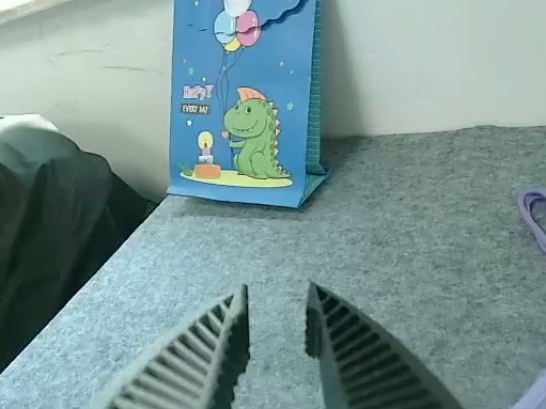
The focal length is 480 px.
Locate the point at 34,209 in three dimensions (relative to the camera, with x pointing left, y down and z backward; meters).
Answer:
(0.298, 0.007, -0.618)

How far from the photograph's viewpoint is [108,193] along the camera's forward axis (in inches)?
26.63

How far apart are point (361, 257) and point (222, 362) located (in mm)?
333

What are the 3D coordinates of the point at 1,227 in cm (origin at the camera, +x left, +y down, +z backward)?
(33.5, 2.9, -60.9)

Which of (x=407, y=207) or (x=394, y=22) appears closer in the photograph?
(x=407, y=207)

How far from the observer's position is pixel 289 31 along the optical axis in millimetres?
502

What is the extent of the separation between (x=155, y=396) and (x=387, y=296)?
0.311m

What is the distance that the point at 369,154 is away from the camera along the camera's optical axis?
555mm

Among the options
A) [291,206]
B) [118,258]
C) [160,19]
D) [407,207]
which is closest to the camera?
[407,207]

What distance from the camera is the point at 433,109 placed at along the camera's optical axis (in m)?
0.537

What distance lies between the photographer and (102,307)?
1.589 feet

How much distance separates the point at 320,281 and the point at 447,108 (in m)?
0.255

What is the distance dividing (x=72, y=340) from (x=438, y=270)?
338 mm

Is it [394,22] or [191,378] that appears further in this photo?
[394,22]

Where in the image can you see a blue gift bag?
(247, 85)

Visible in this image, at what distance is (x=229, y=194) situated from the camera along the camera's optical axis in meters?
0.541

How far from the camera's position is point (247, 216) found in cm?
53.3

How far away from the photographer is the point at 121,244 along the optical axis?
0.684m
